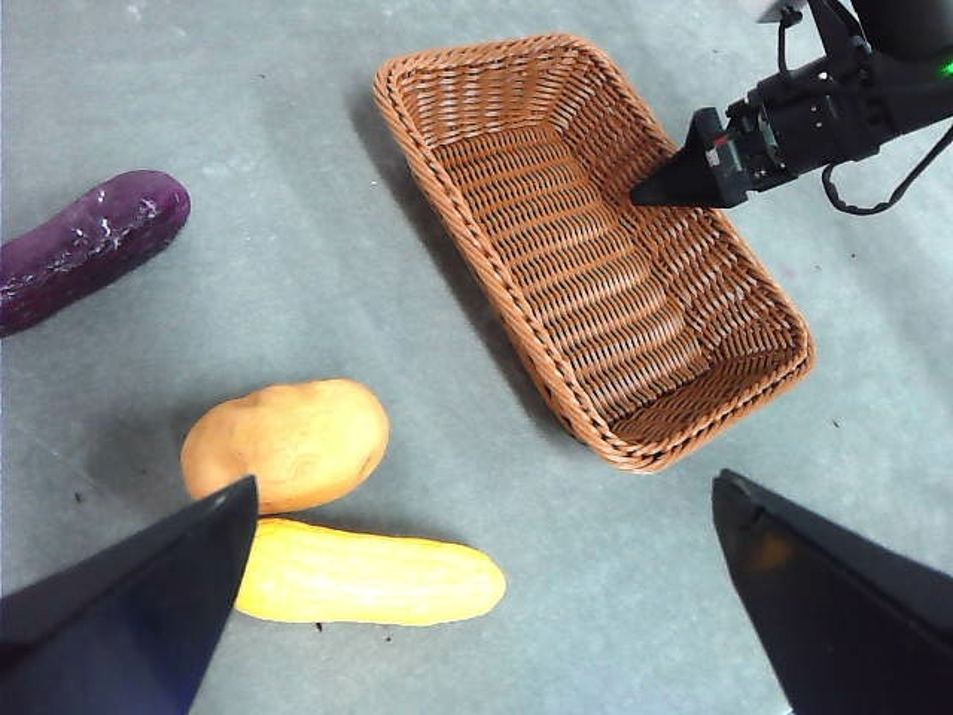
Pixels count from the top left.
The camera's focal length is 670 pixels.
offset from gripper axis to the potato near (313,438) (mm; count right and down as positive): -78, +68
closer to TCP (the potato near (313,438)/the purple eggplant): potato
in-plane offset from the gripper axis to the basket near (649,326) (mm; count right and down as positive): +112, +71
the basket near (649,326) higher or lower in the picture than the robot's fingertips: higher
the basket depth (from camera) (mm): 468
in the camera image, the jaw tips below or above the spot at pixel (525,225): below
